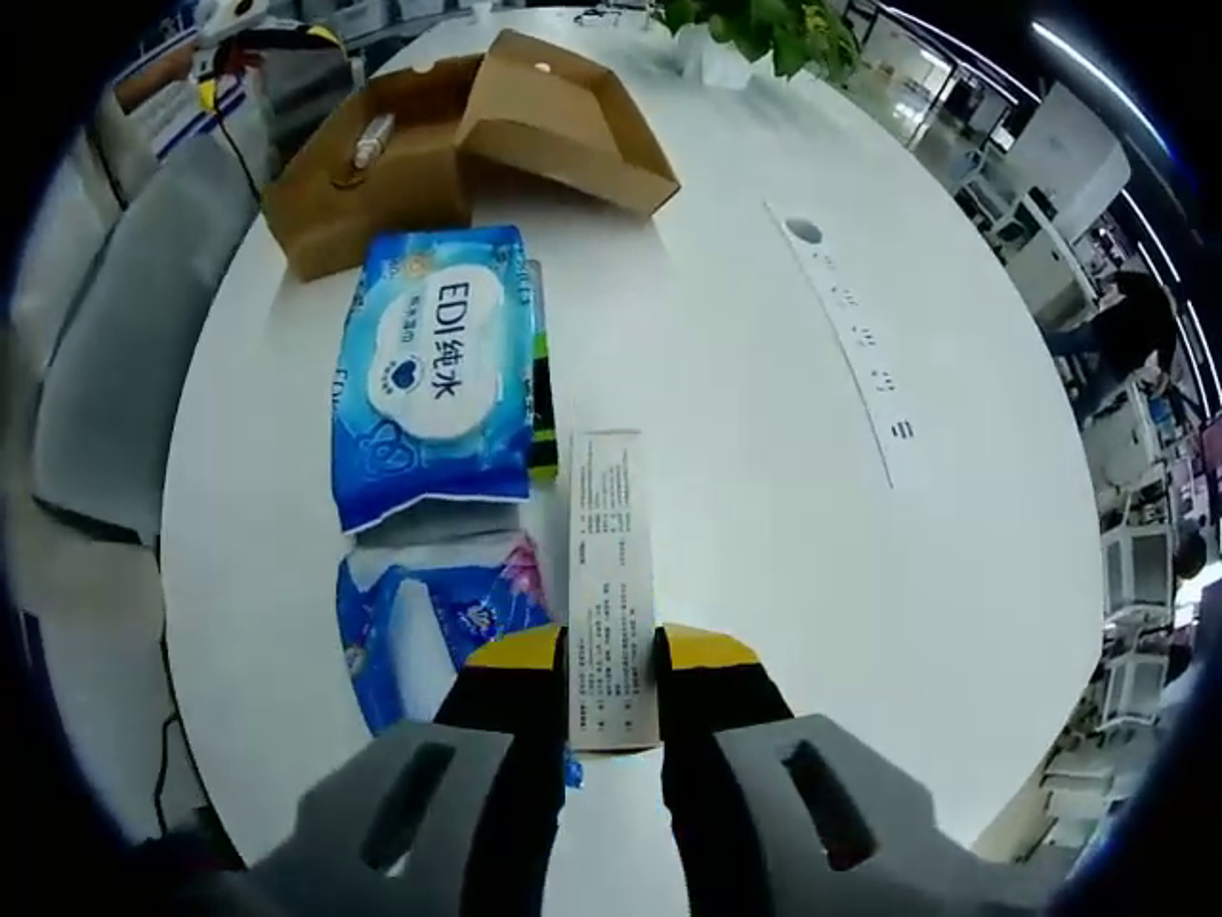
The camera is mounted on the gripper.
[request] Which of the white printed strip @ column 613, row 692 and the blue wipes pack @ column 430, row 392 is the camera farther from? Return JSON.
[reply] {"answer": "blue wipes pack"}
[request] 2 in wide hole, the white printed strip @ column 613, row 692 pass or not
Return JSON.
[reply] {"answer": true}
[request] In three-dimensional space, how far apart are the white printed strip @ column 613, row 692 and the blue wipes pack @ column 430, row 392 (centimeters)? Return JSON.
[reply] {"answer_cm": 15.4}
